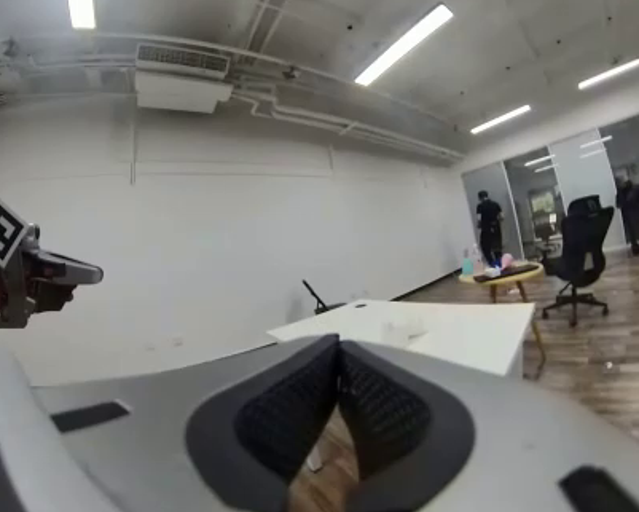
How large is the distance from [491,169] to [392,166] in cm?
260.0

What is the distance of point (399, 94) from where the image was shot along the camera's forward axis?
3.680 m

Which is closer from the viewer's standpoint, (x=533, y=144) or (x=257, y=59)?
(x=257, y=59)

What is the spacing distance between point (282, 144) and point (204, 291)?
215.6 cm

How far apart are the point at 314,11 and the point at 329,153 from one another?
6.548 ft

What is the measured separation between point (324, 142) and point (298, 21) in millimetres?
1780

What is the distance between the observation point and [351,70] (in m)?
2.945

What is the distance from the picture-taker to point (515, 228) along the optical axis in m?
4.311

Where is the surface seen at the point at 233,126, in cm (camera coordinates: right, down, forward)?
(-115.3, -164.2, 275.1)

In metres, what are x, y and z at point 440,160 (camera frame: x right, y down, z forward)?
(3.010, -2.318, 5.167)

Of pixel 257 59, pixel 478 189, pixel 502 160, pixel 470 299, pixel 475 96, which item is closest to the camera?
pixel 257 59

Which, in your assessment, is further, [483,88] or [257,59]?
[483,88]

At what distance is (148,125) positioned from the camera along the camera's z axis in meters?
2.221

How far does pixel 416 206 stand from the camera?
14.597 ft

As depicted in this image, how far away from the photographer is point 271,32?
1.820 metres

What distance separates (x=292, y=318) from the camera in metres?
3.008

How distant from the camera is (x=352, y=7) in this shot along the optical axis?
179.8 centimetres

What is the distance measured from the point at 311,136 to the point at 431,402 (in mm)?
3779

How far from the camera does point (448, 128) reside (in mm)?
4790

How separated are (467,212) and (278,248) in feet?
16.419

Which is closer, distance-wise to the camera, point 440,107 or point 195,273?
point 195,273

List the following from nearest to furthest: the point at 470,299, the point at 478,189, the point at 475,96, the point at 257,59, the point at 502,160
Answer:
the point at 257,59 → the point at 470,299 → the point at 475,96 → the point at 502,160 → the point at 478,189

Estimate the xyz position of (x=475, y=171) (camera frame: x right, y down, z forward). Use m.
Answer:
(3.776, -1.950, 4.832)
